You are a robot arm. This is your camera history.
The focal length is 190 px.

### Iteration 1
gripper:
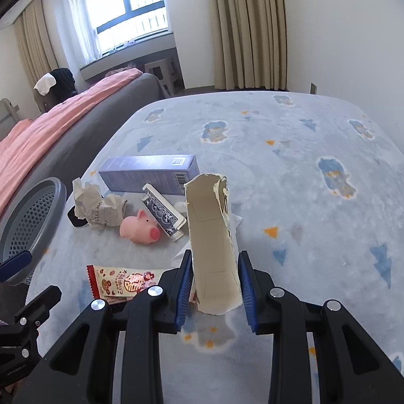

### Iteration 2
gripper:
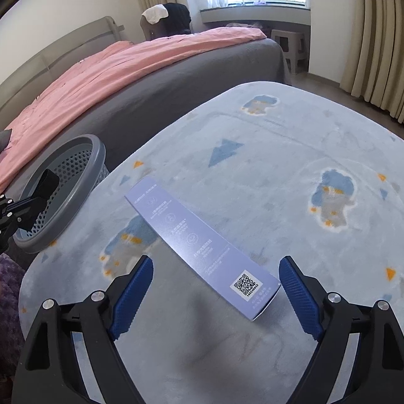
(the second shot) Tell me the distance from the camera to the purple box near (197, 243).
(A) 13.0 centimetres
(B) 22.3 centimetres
(A)

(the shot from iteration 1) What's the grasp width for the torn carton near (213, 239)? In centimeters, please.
2.4 centimetres

